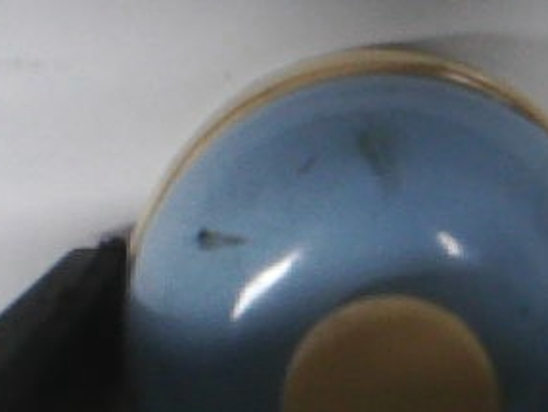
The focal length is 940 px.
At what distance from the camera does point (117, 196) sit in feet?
0.43

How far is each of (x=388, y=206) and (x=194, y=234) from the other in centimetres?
2.0

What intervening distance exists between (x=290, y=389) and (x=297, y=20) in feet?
0.18

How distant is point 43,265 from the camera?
0.434 feet

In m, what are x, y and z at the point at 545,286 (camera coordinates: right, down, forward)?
(0.026, 0.008, 0.089)

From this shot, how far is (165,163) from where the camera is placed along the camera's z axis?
0.13 metres

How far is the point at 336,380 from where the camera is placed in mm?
88

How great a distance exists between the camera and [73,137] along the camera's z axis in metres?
0.13

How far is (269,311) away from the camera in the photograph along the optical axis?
3.53 inches

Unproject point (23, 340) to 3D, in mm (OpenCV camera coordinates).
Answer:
(-23, 12, 95)

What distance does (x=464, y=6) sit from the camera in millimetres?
122

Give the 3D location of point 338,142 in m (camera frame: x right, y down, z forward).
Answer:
(0.006, -0.006, 0.091)

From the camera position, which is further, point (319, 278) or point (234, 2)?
point (234, 2)

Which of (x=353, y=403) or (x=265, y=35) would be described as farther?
(x=265, y=35)

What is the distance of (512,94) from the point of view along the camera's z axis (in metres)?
0.12

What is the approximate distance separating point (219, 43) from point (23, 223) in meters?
0.04

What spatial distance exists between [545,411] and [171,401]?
3.6cm

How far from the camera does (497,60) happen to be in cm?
12.3

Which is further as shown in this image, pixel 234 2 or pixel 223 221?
pixel 234 2

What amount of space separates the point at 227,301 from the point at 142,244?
0.02 meters

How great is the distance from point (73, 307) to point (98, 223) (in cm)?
2.9
